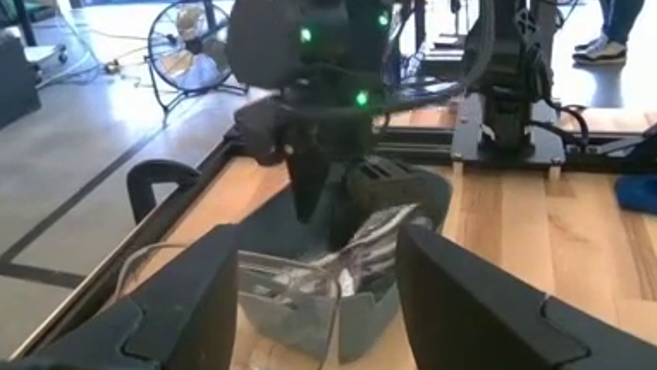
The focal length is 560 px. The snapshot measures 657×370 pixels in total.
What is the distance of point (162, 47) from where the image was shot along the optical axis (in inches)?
138.62

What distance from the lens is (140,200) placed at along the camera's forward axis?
72.0 cm

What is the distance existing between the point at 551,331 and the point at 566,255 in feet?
1.72

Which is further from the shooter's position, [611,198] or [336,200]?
[611,198]

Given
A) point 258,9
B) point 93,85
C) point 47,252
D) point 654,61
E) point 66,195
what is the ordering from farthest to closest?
1. point 93,85
2. point 654,61
3. point 66,195
4. point 47,252
5. point 258,9

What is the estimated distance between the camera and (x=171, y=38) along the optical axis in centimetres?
352.9

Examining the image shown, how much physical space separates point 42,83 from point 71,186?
6.181 feet

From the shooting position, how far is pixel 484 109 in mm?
692

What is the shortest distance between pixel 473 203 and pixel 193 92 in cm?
307.7

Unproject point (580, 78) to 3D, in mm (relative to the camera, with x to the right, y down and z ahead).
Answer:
(1348, -580, 3095)

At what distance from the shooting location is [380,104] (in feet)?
1.38

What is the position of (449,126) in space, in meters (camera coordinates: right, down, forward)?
(0.167, -0.083, 0.794)

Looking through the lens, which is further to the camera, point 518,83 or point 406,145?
point 406,145

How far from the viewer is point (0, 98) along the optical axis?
11.058ft

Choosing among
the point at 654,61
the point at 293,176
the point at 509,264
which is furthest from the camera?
the point at 654,61

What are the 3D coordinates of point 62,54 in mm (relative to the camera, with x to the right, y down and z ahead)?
(-2195, -1078, 4348)

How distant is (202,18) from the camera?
3532mm

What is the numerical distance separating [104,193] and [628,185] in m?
2.36

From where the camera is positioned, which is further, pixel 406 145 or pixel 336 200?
pixel 406 145

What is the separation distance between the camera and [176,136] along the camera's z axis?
3.05 metres

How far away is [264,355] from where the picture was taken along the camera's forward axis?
1.530ft

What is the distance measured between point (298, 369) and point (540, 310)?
40.5 cm

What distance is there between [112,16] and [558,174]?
508.7 centimetres
